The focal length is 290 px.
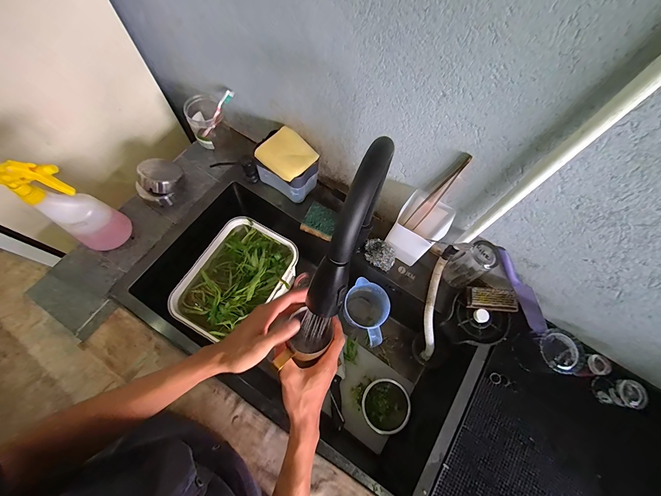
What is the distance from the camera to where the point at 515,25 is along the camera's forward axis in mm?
299

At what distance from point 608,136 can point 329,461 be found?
64.3cm

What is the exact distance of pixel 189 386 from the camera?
41.1 cm

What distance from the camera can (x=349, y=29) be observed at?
399 millimetres

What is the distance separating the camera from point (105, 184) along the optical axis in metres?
0.803

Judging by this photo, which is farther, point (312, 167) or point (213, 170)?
point (213, 170)

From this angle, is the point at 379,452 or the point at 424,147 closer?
the point at 424,147

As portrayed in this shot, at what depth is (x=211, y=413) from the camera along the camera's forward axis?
0.547 m

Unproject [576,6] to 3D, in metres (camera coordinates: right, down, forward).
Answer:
(0.223, -0.218, 0.264)

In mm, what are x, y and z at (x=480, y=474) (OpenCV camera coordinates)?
(283, 429, 551)

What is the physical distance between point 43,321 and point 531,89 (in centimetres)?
201.1

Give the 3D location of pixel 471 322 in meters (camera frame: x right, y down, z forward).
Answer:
(0.306, 0.163, 0.634)

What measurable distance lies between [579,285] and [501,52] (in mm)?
437

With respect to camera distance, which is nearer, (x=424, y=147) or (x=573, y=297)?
(x=424, y=147)

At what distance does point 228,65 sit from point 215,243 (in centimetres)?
38.5

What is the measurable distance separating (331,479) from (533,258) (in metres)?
0.550

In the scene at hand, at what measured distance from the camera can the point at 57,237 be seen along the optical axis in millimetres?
727

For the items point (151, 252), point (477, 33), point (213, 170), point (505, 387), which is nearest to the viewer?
point (477, 33)

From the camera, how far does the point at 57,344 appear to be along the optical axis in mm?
1389

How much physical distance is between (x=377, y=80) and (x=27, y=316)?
188.5cm

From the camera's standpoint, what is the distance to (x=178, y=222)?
69.3 centimetres

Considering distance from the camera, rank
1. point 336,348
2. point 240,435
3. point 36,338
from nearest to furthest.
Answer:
point 336,348
point 240,435
point 36,338

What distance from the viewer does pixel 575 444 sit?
1.889 ft
